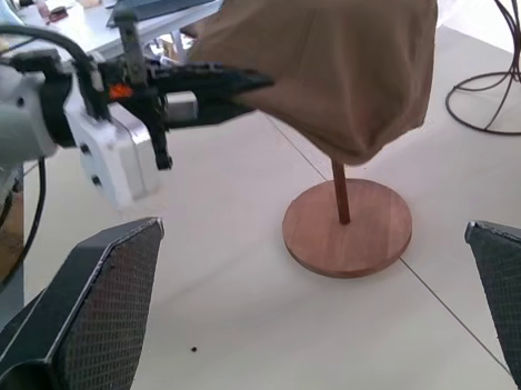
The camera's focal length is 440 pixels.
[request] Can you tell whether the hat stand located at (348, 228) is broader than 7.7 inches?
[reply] nope
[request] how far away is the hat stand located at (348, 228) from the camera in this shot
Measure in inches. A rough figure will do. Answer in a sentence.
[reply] It's roughly 19 inches from the lens.
